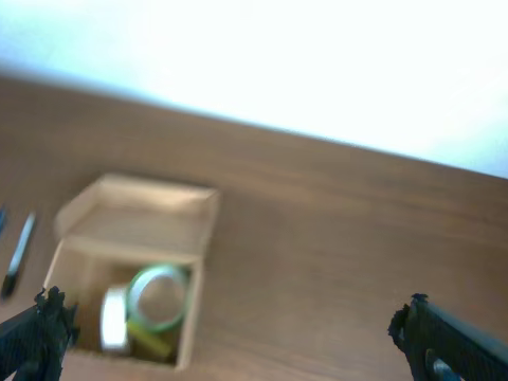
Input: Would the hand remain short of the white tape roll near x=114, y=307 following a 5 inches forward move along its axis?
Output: yes
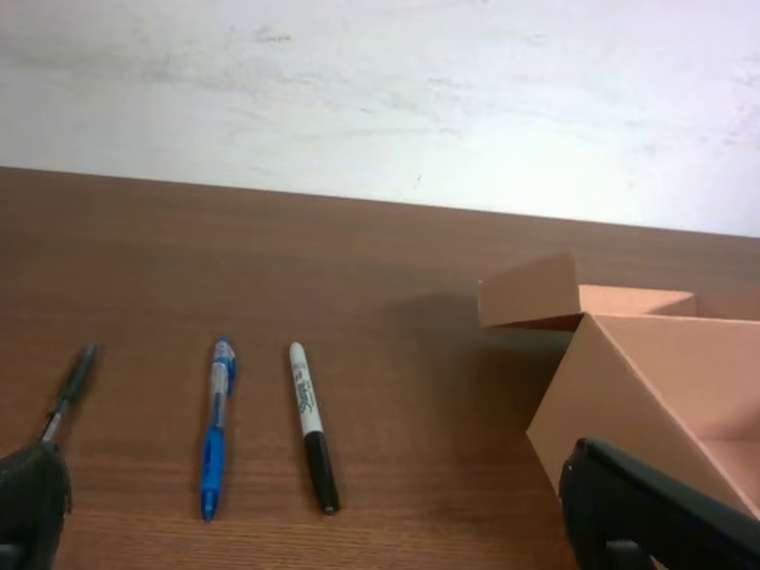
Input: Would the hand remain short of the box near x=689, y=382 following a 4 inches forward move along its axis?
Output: yes
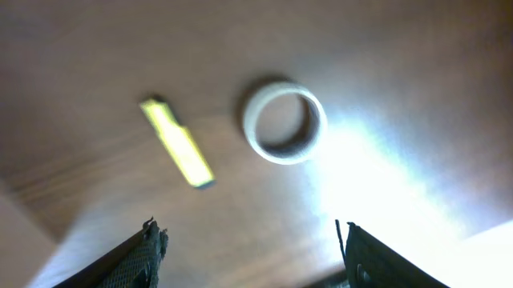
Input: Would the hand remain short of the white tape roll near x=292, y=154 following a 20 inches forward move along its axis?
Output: no
